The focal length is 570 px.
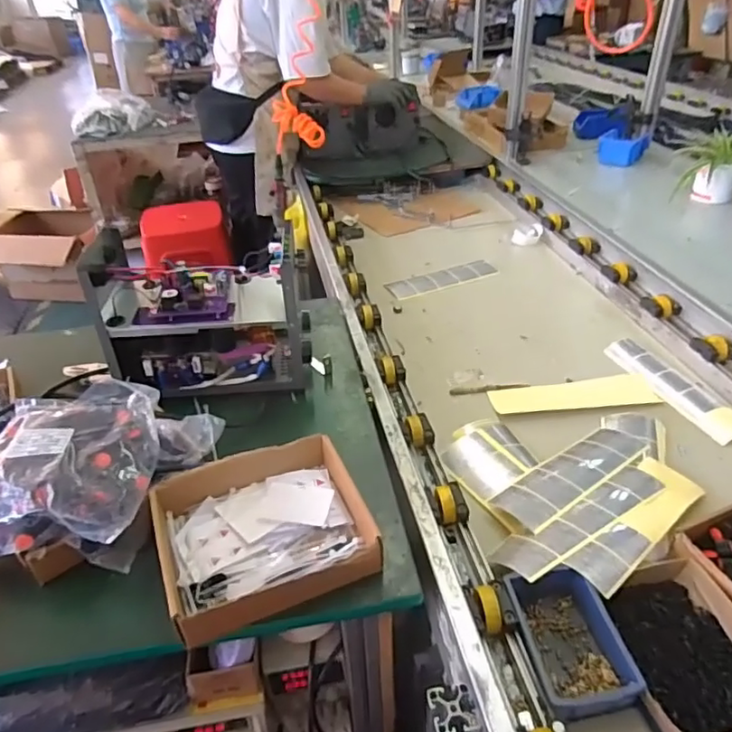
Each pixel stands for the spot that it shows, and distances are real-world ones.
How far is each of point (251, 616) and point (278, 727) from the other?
0.337 meters

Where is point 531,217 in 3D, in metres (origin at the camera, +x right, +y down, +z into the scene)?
(0.472, -0.423, 1.622)

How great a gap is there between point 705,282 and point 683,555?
0.755 metres

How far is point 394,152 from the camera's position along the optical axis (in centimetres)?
195.2

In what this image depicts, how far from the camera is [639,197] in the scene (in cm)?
180.9

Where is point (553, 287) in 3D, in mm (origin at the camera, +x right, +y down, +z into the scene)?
(433, -180, 1314)

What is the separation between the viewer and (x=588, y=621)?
2.035 ft

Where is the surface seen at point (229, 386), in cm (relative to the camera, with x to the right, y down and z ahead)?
(-20.8, 3.1, 87.0)

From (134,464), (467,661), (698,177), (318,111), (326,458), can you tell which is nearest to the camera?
(467,661)

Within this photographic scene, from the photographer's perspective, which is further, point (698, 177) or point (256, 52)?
point (256, 52)

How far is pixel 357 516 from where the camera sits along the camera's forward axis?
0.649 metres

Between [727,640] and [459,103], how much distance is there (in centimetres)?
229.1

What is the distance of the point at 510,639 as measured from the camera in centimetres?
59.5

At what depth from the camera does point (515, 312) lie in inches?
48.71

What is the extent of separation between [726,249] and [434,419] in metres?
0.894

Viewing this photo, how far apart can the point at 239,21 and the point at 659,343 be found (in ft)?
4.815

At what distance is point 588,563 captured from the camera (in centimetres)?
64.6

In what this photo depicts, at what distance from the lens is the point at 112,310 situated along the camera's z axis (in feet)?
2.583

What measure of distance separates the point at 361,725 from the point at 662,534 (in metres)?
0.482

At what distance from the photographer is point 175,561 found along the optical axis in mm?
610

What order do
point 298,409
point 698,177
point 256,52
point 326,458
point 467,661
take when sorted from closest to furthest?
point 467,661 → point 326,458 → point 298,409 → point 698,177 → point 256,52

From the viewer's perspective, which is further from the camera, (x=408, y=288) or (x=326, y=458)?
(x=408, y=288)

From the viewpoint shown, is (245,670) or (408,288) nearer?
(245,670)
